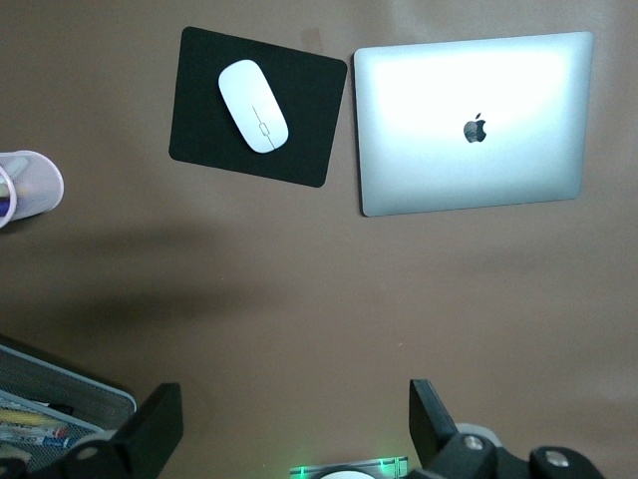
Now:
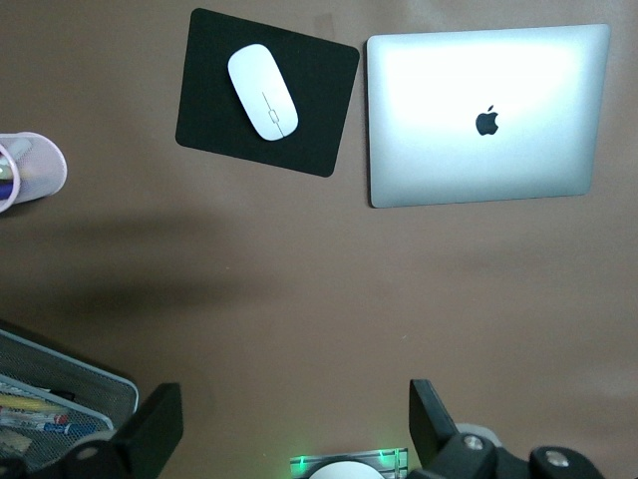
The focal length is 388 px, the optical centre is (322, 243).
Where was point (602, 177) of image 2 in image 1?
[592, 181]
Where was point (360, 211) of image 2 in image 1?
[352, 220]
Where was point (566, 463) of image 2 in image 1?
on the gripper
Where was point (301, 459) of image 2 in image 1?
[301, 469]
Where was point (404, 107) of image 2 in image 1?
[392, 117]
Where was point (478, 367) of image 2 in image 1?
[476, 374]
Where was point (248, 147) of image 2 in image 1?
[240, 159]
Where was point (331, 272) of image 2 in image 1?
[325, 281]
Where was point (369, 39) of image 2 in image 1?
[356, 52]
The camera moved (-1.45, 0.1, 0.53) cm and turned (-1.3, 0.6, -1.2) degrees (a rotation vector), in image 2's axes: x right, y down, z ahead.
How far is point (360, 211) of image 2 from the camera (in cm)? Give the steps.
Same point in image 1: (352, 220)
Lens distortion: small
With the camera's turn undone = (352, 220) rotated by (1.3, -0.6, 1.2) degrees = (349, 212)
Disparity in x = 349 - 360 = -11 px
Pixels from centre = 349 - 322 = 27 px
Depth = (focal length × move right - pixels from centre × move ahead) / disparity = (388 × (-1.45) - 27 × 0.53) / (-11) = (-562.6 - 14.31) / (-11) = -576.91 / (-11) = 52.4 cm
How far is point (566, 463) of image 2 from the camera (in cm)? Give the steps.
Same point in image 1: it moves with the camera, so can't triangulate
Estimated depth ≈ 9.2 cm
